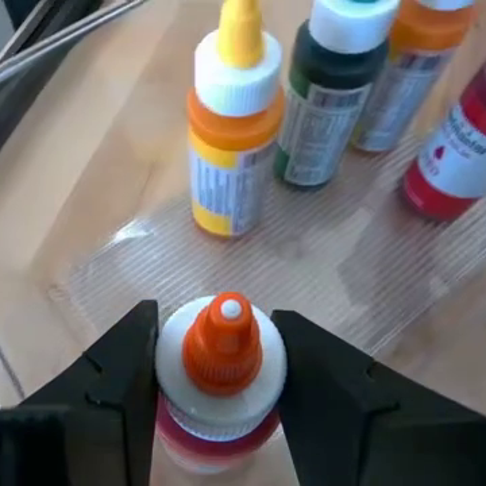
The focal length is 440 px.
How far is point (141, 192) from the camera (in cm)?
22.9
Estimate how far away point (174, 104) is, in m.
0.253
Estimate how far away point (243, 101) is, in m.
0.141
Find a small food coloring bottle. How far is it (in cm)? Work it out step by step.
Pixel: (236, 101)
Opposite edges: (189, 118), (281, 118)
Apparent size = 281 - 189 = 92 px
Real size ≈ 3.2 cm
Distance = focal length * real size / apparent size = 440 * 3.2 / 92 = 15.3 cm
